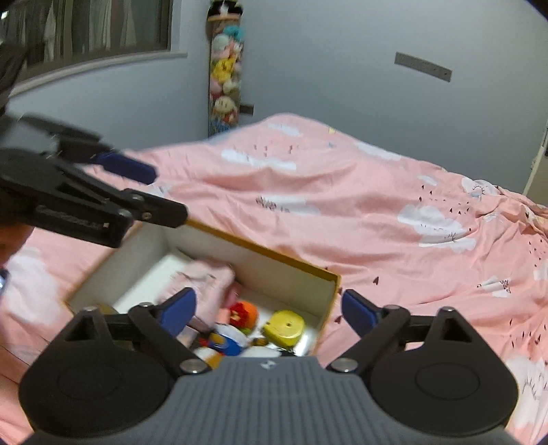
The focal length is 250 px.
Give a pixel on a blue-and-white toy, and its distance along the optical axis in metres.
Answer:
(224,338), 0.298 metres

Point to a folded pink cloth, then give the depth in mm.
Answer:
(202,280), 350 mm

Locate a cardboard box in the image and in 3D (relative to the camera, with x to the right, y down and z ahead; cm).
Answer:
[274,255], at (0.6, 3.0, 32.5)

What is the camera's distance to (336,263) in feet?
1.47

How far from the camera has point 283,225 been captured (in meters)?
0.49

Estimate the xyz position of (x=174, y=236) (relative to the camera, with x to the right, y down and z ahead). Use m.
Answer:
(-0.156, 0.008, 0.406)

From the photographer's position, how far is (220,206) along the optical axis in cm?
53.9

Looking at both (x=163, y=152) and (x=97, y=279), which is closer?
(x=97, y=279)

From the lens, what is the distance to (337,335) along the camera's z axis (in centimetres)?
33.1

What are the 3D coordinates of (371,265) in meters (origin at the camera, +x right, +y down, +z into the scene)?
(0.188, 0.061, 0.445)

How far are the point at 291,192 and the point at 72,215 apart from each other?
522 millimetres

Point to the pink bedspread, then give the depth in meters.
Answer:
[376,223], 0.502 meters

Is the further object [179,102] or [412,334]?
[179,102]

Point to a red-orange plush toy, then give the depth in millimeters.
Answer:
(244, 313), 339 millimeters

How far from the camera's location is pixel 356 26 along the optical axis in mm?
1293

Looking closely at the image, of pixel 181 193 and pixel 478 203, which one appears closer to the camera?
pixel 181 193

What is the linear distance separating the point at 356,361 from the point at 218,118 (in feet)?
7.41

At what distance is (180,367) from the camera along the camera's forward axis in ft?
0.18

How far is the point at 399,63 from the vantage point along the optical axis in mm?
1330

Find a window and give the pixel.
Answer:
(85, 27)

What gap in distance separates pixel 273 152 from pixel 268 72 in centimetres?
138.0

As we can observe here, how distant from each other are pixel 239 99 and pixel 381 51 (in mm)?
1236

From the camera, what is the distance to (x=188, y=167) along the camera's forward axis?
2.005 feet
